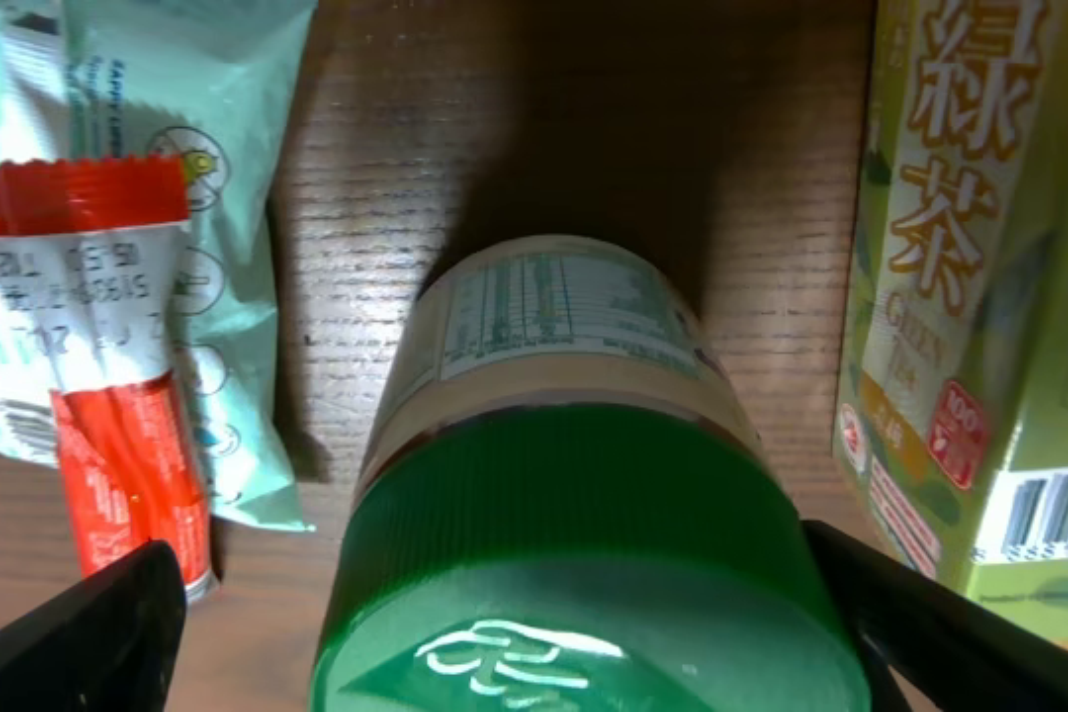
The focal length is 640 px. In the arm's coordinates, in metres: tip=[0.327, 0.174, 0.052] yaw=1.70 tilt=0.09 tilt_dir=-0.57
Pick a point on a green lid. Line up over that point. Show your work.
Green lid: pixel (576, 574)
Where the gripper would land: (487, 374)
Error right in the picture ~ 0.012 m
Error up in the picture ~ 0.028 m, ignoring height (the point only appears below the landing spot because of the viewpoint)
Picture right, in the arm's axes = (cos(yaw), sin(yaw)) = (cos(1.70), sin(1.70)) = (-0.129, 0.992)
Picture up, in the arm's axes = (-sin(yaw), cos(yaw)) = (-0.992, -0.129)
Move = error right * picture right + error up * picture up = 0.012 * (-0.129, 0.992) + 0.028 * (-0.992, -0.129) = (-0.029, 0.008) m
New position = tip + move = (0.327, 0.174) + (-0.029, 0.008) = (0.298, 0.182) m
Distance to move = sqrt((-0.029)**2 + 0.008**2) = 0.030 m
Lined up before the move (within 0.02 m)? 0.030 >= 0.02, so no
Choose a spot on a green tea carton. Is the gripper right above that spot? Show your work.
Green tea carton: pixel (972, 444)
Where the gripper would land: (487, 374)
Error right in the picture ~ 0.074 m
Error up in the picture ~ 0.020 m, ignoring height (the point only appears below the landing spot because of the viewpoint)
Picture right, in the arm's axes = (cos(yaw), sin(yaw)) = (cos(1.70), sin(1.70)) = (-0.129, 0.992)
Picture up, in the arm's axes = (-sin(yaw), cos(yaw)) = (-0.992, -0.129)
Move = error right * picture right + error up * picture up = 0.074 * (-0.129, 0.992) + 0.020 * (-0.992, -0.129) = (-0.029, 0.071) m
New position = tip + move = (0.327, 0.174) + (-0.029, 0.071) = (0.298, 0.245) m
Distance to move = sqrt((-0.029)**2 + 0.071**2) = 0.077 m
Lined up (within 0.02 m)? 0.077 >= 0.02, so no
